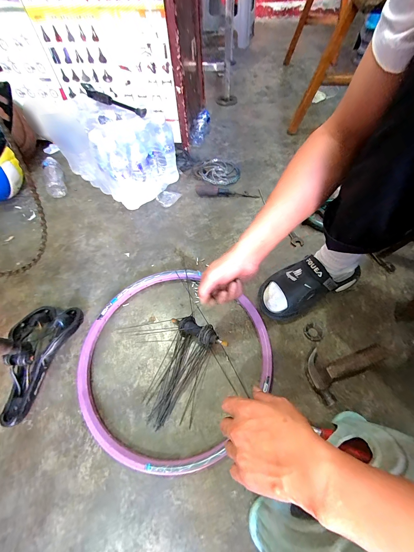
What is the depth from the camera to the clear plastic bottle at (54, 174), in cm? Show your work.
Opposite edges: (48, 156), (59, 198)
Actual span parallel to the image plane ≈ 15.4 cm
Span in the image = √((59 − 48)² + (198 − 156)²) = 43 px
Focal length ≈ 230 px
Distance from the camera = focal length × actual span ÷ span in the image = 230 × 15.4 ÷ 43 = 82.4 cm
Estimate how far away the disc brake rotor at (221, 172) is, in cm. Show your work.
Opposite edges: (199, 168), (239, 179)
Actual span parallel to the image plane ≈ 15.5 cm
Span in the image = √((239 − 199)² + (179 − 168)²) = 41 px
Distance from the camera = focal length × actual span ÷ span in the image = 230 × 15.5 ÷ 41 = 87.0 cm
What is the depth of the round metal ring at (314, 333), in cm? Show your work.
Opposite edges: (303, 332), (322, 332)
Actual span parallel to the image plane ≈ 4.5 cm
Span in the image = 322 − 303 = 19 px
Distance from the camera = focal length × actual span ÷ span in the image = 230 × 4.5 ÷ 19 = 54.5 cm
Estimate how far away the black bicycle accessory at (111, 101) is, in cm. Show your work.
Opposite edges: (81, 86), (146, 114)
Actual span parallel to the image plane ≈ 22.0 cm
Span in the image = √((146 − 81)² + (114 − 86)²) = 71 px
Distance from the camera = focal length × actual span ÷ span in the image = 230 × 22.0 ÷ 71 = 71.3 cm
